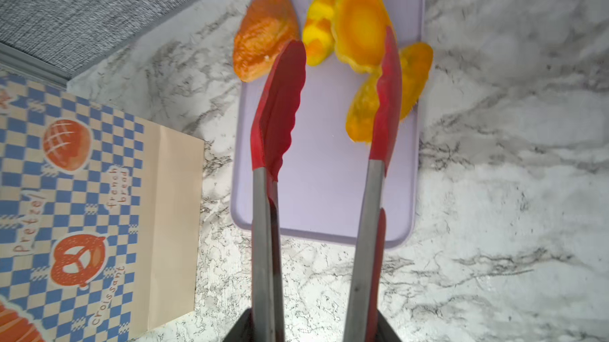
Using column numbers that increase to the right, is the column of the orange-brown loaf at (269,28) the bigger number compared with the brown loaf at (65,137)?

yes

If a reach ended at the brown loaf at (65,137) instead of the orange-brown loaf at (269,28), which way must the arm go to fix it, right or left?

right

